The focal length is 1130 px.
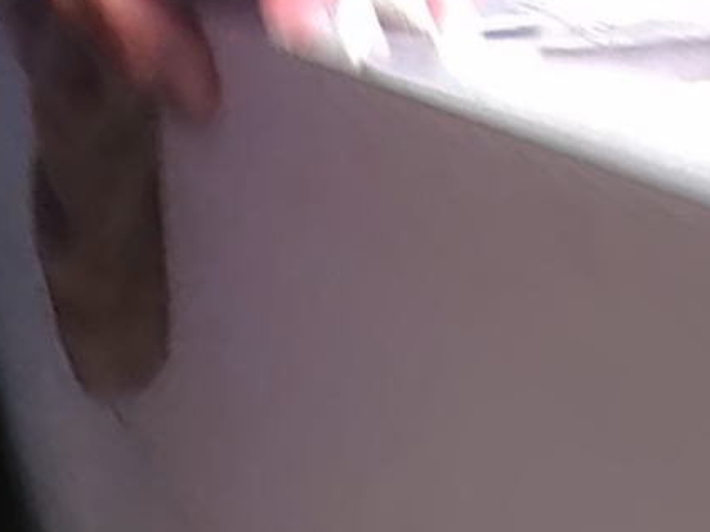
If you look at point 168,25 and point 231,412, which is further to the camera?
point 231,412

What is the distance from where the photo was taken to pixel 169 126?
0.348m

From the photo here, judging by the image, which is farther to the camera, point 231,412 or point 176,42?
point 231,412

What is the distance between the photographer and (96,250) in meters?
0.383

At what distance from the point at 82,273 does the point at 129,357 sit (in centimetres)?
3.7

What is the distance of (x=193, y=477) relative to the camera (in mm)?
450

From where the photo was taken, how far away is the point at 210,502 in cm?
43.7

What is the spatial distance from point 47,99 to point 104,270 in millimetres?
64

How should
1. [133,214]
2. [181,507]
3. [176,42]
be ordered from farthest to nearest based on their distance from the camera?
[181,507] → [133,214] → [176,42]

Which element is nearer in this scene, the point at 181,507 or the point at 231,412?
the point at 231,412

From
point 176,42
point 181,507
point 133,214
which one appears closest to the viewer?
point 176,42

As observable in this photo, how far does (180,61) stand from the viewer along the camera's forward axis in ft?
0.964

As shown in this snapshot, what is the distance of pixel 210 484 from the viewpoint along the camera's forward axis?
1.422 ft

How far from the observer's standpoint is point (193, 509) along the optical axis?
45.9 cm

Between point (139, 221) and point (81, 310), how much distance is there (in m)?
0.041

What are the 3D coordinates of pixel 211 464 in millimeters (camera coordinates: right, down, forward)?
(-54, 74, 425)

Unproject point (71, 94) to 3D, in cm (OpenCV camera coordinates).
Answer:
(-8.7, -5.3, 34.9)

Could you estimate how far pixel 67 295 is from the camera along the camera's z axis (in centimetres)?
39.4

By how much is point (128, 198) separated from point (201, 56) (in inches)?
3.56

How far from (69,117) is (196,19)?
7.9 cm

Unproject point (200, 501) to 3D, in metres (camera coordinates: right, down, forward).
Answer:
(-0.061, 0.093, 0.449)

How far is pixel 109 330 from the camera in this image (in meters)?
0.399
